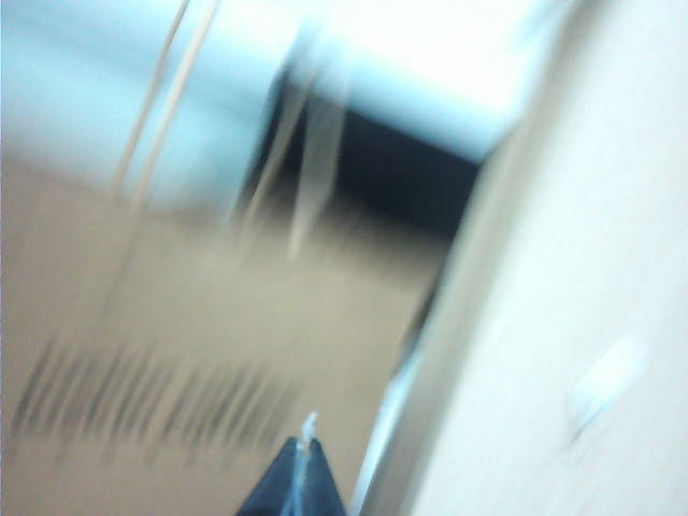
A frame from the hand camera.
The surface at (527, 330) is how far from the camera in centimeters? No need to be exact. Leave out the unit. 28
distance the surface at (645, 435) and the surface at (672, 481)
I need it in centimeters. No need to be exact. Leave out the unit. 5
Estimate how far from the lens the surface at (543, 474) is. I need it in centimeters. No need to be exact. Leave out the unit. 30
